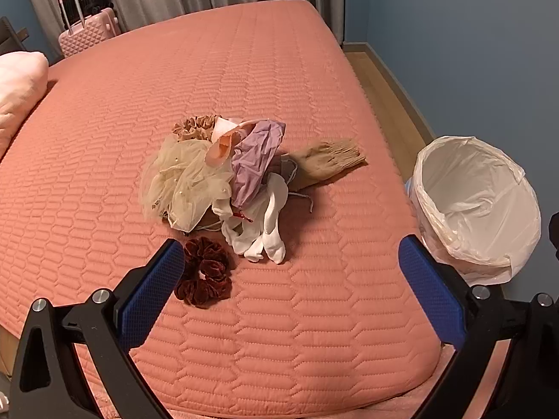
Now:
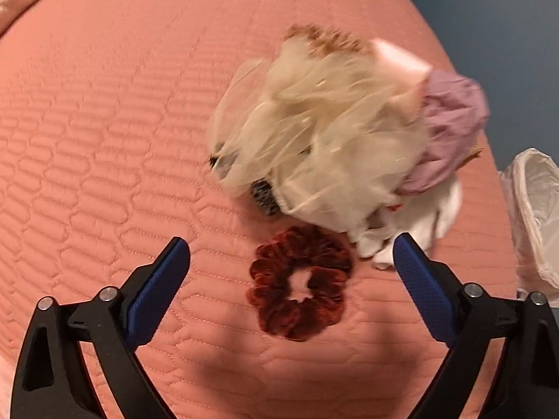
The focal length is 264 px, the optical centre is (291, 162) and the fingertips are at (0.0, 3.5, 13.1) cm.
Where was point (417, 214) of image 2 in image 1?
[258, 221]
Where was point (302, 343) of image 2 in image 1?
[205, 310]
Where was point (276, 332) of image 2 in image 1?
[189, 302]
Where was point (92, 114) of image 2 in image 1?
[93, 193]
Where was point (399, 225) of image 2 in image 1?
[255, 230]
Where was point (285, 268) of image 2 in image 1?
[189, 263]
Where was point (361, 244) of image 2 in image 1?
[235, 245]
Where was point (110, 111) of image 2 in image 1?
[104, 190]
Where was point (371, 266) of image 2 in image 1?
[247, 260]
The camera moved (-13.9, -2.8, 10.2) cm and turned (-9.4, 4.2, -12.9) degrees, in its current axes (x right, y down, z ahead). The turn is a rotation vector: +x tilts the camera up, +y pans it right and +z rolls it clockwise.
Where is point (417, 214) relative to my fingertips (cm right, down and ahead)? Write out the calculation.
Same point in image 1: (258, 221)
Lens distortion: too large to triangulate
Depth by eye ≈ 15.7 cm
Right of the camera ≈ 8.3 cm
Down from the camera ≈ 3.4 cm
From the fingertips = (right, down, depth) − fingertips = (8.3, 3.4, 15.7) − (0.0, 3.5, 13.1) = (8.3, -0.1, 2.6) cm
Would the fingertips close on that exact spot? no
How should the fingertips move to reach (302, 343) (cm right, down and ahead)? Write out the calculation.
Same point in image 1: (205, 310)
Lens distortion: too large to triangulate
Depth by eye ≈ 13.7 cm
Right of the camera ≈ 0.7 cm
Down from the camera ≈ 11.3 cm
From the fingertips = (right, down, depth) − fingertips = (0.7, 11.3, 13.7) − (0.0, 3.5, 13.1) = (0.7, 7.8, 0.6) cm
Would the fingertips close on that exact spot? no
